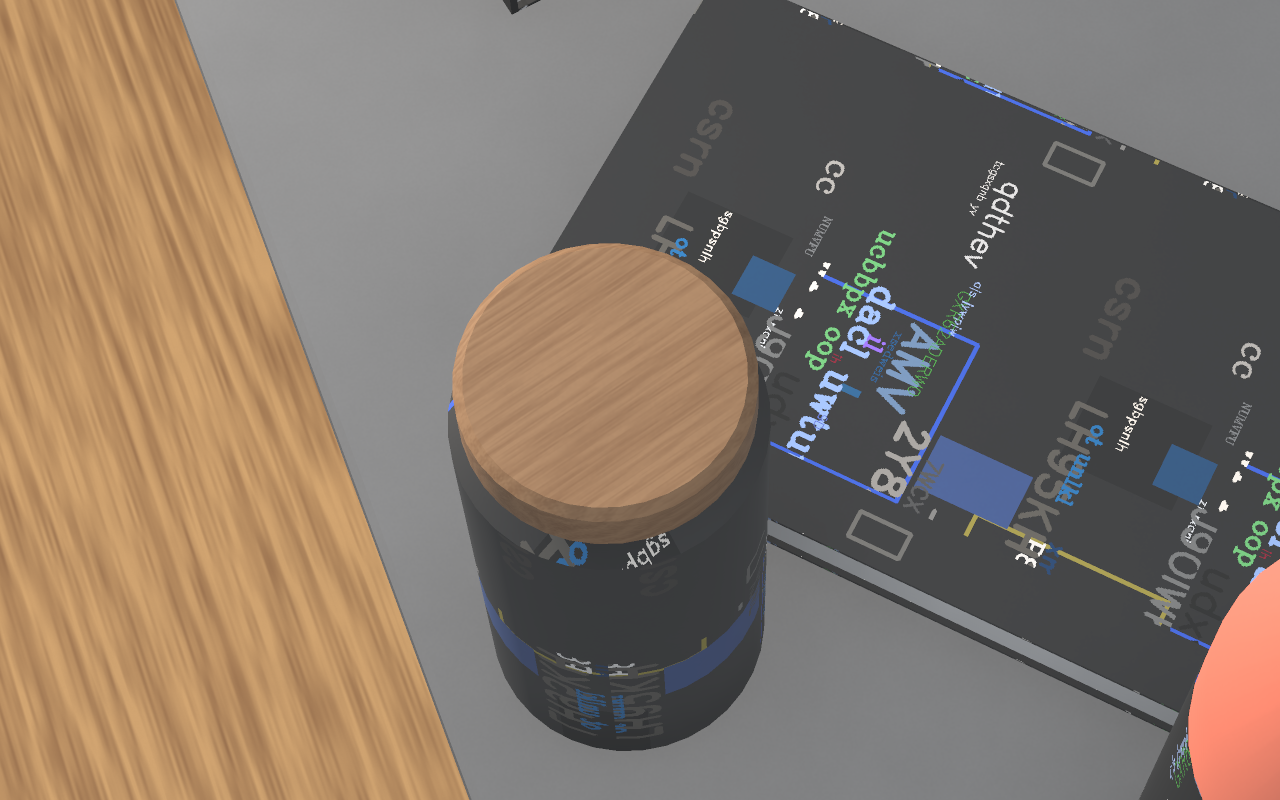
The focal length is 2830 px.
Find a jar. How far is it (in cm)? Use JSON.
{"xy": [615, 491], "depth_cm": 51.5}
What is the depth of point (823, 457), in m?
0.65
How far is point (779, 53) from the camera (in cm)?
69.6
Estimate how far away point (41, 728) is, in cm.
164.0
